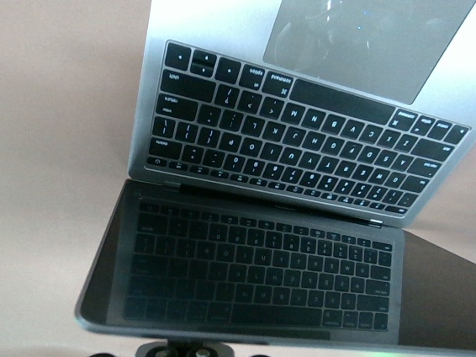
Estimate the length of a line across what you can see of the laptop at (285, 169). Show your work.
Physical size ≈ 30.5 cm
Edge pixels: (129, 166), (448, 173)
Size in the image = √((448 - 129)² + (173 - 166)²) = 319 px
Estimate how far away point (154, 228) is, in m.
0.205
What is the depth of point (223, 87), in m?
0.248
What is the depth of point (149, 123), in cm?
26.1
